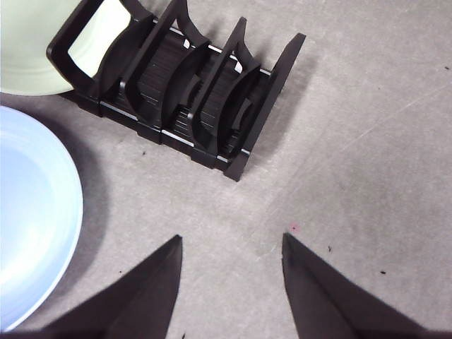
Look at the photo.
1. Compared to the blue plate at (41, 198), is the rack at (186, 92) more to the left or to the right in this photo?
Right
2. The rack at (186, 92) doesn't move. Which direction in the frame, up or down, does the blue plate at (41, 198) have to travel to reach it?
Up
